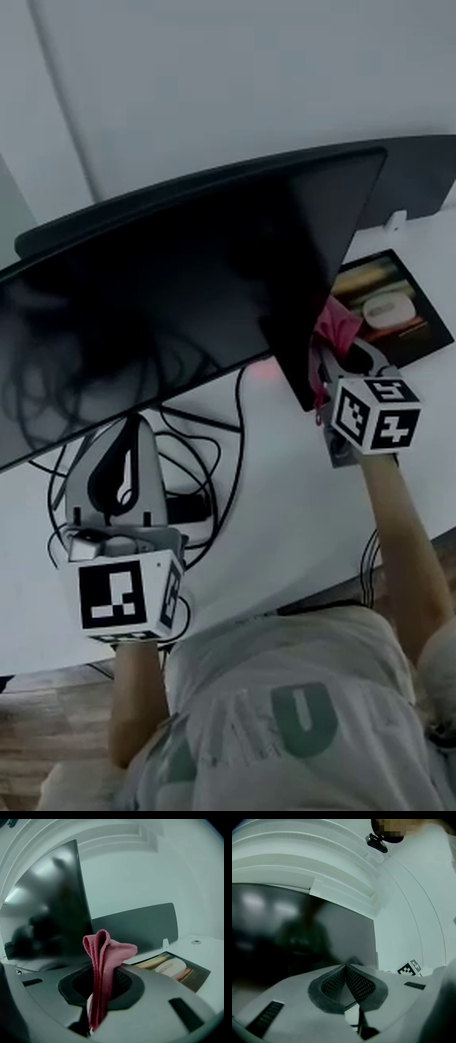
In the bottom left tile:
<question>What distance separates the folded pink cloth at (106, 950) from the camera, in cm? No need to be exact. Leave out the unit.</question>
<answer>9</answer>
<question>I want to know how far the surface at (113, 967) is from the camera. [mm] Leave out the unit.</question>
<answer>81</answer>
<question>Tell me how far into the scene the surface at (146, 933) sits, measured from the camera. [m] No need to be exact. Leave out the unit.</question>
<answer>0.38</answer>
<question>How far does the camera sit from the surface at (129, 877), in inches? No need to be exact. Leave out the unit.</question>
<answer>15</answer>
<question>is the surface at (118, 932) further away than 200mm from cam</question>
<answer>Yep.</answer>
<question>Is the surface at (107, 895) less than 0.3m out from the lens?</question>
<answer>Nope.</answer>
